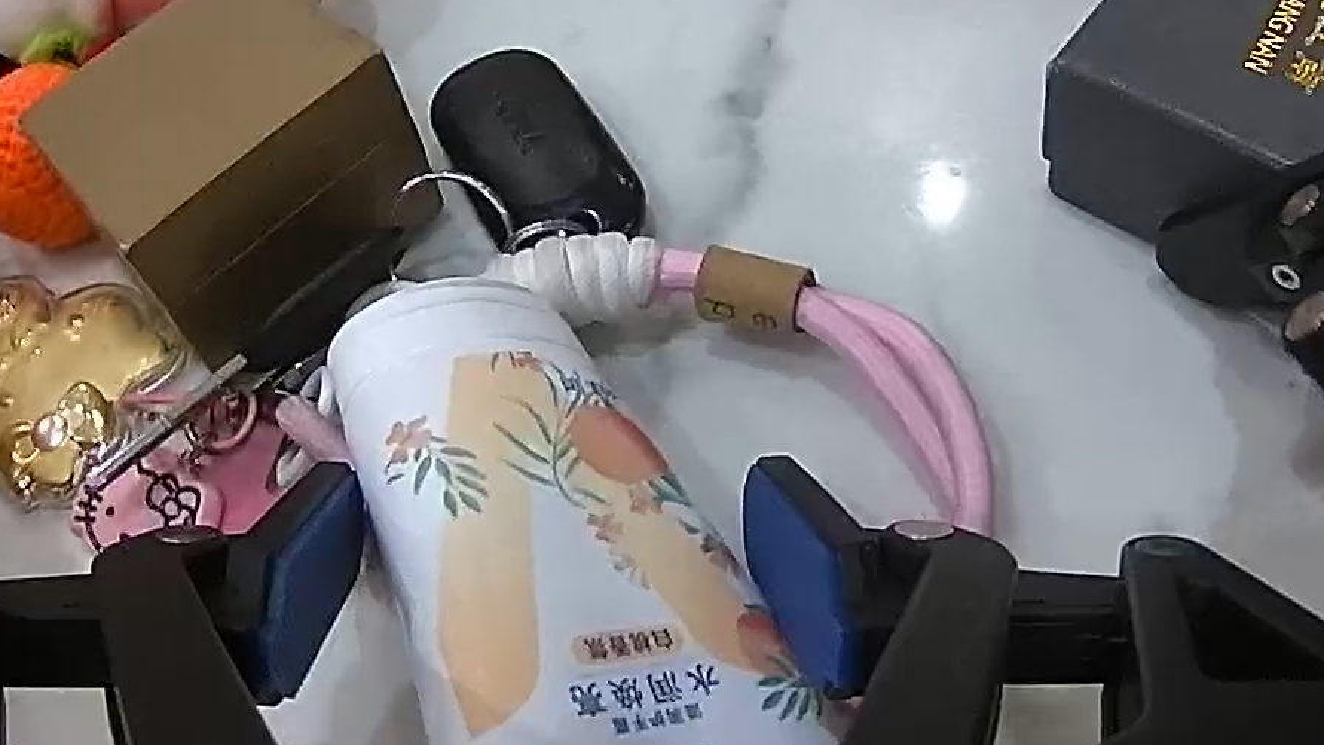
The box at <239, 137> is where the orange knitted ball at <17, 191> has to end up. Which way does it move, left or right?
Options: left | right
right
The box at <239, 137> wider than 110 millimeters?
Options: No | Yes
No
